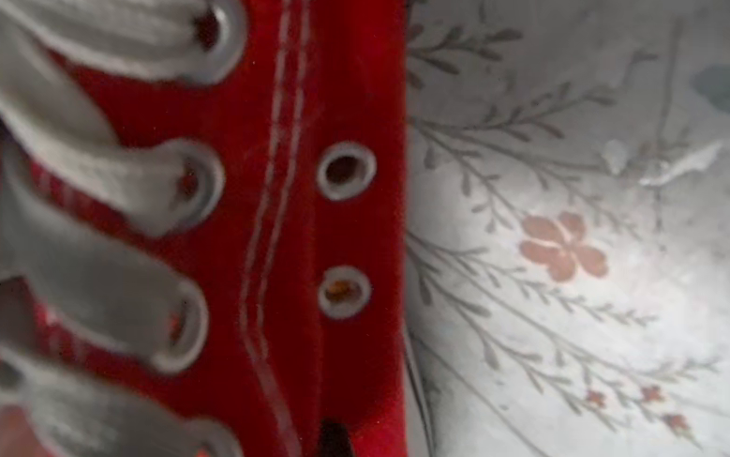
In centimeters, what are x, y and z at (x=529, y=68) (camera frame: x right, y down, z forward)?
(2.6, -2.4, 10.0)

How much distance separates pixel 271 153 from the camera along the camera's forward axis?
2.51 inches

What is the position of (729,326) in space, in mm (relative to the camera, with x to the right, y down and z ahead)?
(58, 13, 113)

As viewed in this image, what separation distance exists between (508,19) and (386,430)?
6.0 cm

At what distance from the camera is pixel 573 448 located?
0.142 metres

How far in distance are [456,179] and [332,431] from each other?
0.047 m

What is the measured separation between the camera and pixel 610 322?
121mm

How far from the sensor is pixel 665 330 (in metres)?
0.118

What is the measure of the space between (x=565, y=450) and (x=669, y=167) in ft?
0.213

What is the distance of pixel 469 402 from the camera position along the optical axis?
0.480 ft

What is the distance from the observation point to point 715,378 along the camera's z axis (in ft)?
0.392

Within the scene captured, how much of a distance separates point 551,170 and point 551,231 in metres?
0.011

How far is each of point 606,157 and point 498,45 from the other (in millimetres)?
24

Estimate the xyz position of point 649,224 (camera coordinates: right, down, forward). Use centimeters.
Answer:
(4.5, -0.2, 10.8)

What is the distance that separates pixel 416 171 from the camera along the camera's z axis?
0.389 feet

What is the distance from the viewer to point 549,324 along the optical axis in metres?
0.127

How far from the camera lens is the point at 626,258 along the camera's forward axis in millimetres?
113
